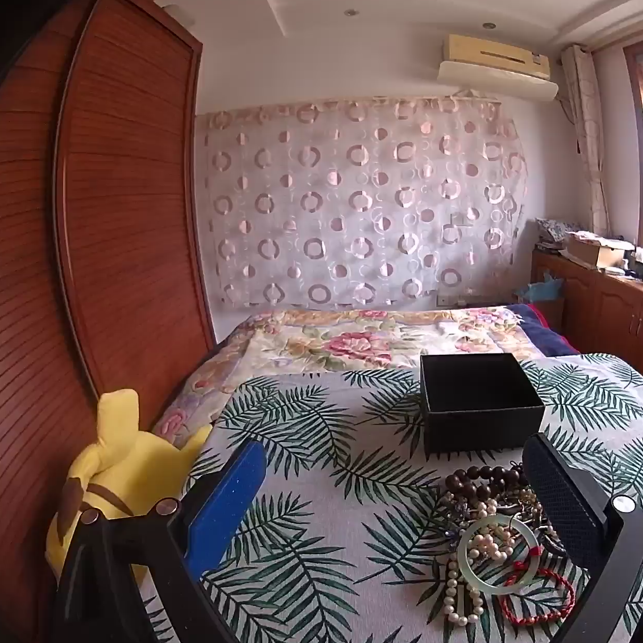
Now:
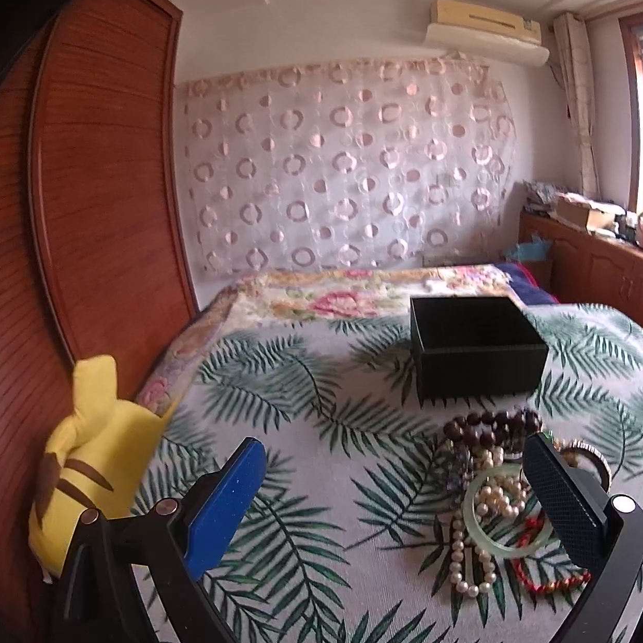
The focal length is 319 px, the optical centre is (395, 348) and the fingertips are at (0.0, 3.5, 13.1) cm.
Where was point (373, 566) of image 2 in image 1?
[378, 597]
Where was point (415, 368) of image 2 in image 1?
[423, 423]
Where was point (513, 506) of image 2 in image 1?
[502, 551]
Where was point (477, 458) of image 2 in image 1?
[473, 509]
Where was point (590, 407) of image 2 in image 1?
[583, 459]
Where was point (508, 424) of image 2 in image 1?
[503, 479]
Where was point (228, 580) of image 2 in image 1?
[251, 605]
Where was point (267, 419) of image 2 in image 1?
[287, 466]
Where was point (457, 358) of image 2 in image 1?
[459, 419]
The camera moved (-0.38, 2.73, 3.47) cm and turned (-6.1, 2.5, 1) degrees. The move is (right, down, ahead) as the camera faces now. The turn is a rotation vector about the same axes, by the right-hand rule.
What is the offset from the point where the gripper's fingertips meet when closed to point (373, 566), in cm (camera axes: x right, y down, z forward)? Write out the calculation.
Same point in image 1: (378, 597)
Lens distortion: too large to triangulate
Depth by eye: about 17.4 cm
Right of the camera: about -1.4 cm
Down from the camera: about 14.3 cm
Offset = (right, down, depth) - fingertips = (-1.4, 14.3, 17.4) - (0.0, 3.5, 13.1) = (-1.4, 10.8, 4.3) cm
Would closing now pinch that exact spot? no
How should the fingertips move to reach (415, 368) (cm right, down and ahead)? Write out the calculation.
Same point in image 1: (423, 423)
Lens distortion: too large to triangulate
Depth by eye: about 34.9 cm
Right of the camera = (x - centre x) * depth / focal length = (415 - 395) * 34.9 / 319 = 2.2 cm
Down from the camera = (y - centre y) * depth / focal length = (368 - 348) * 34.9 / 319 = 2.2 cm
Offset = (right, down, depth) - fingertips = (2.2, 2.2, 34.9) - (0.0, 3.5, 13.1) = (2.2, -1.3, 21.8) cm
Would closing now pinch that exact spot? no
